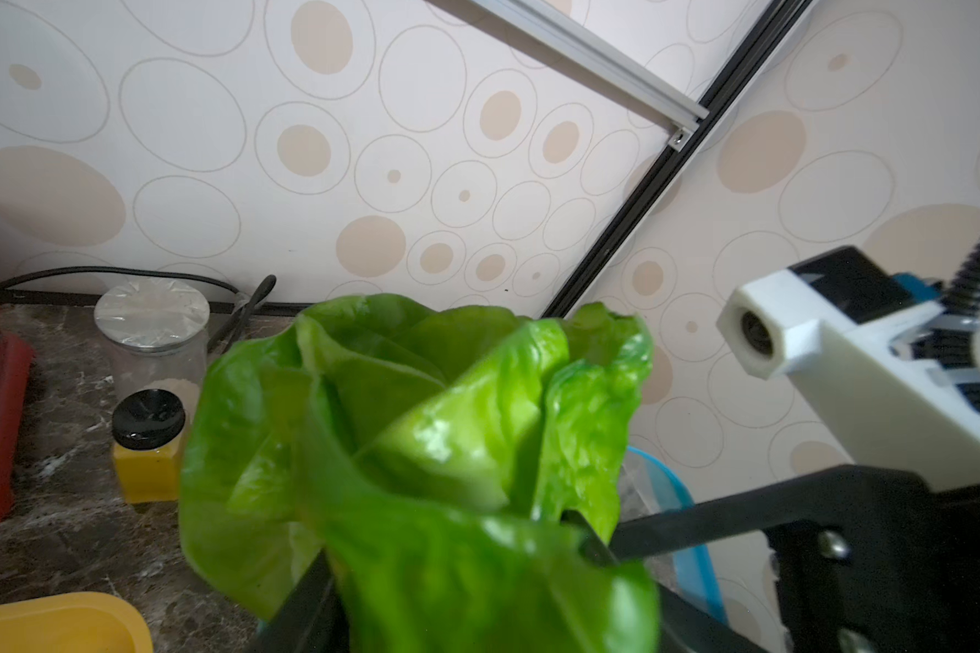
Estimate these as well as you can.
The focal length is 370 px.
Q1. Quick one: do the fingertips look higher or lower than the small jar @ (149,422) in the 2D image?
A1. Lower

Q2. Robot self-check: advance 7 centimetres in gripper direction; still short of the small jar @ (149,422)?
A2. Yes

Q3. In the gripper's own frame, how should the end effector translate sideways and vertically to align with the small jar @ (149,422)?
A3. Left by 23.3 centimetres, down by 9.9 centimetres

